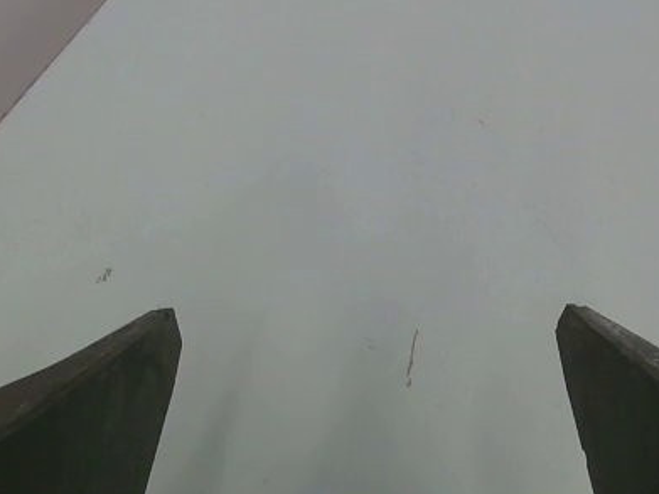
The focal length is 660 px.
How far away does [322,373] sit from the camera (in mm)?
259

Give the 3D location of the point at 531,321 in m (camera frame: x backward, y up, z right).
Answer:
(-0.266, -0.030, 0.083)

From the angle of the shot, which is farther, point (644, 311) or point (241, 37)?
point (241, 37)

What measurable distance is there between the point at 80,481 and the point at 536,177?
0.26 metres

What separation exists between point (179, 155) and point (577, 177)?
200 mm

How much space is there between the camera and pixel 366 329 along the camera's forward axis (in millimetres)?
269

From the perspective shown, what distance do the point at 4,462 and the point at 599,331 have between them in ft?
0.32

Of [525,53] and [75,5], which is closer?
[525,53]

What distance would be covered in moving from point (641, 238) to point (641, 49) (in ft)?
0.48

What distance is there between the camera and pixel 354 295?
0.919ft

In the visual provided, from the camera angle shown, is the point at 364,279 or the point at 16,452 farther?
the point at 364,279

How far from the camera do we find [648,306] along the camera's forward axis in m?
0.27

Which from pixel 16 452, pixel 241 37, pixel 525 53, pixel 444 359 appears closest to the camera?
pixel 16 452

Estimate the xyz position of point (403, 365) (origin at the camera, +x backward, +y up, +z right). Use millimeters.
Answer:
(-258, -46, 29)

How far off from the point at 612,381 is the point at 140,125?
0.30 metres

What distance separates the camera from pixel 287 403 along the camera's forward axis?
0.828 feet

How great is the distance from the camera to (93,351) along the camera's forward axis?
0.379ft

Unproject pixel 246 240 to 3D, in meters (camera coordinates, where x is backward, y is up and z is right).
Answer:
(-0.303, 0.003, -0.037)

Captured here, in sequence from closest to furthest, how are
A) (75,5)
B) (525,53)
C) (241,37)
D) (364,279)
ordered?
(364,279) < (525,53) < (241,37) < (75,5)

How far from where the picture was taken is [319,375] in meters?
0.26

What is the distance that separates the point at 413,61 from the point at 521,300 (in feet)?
0.56

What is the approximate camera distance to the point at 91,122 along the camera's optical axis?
361mm

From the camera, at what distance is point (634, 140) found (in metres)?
0.33
